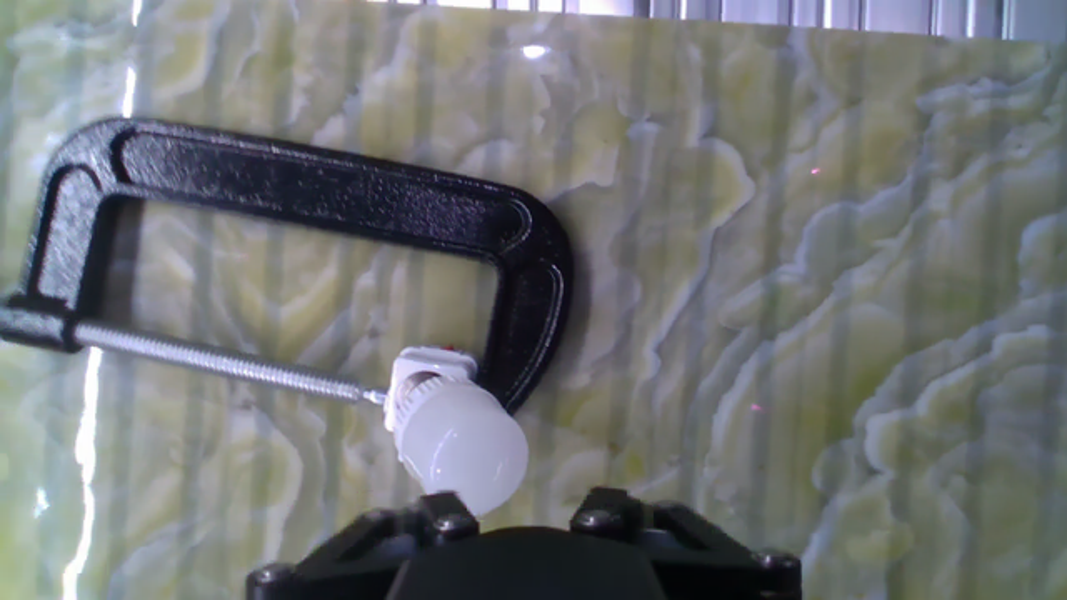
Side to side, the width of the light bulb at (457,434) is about 0.06m.
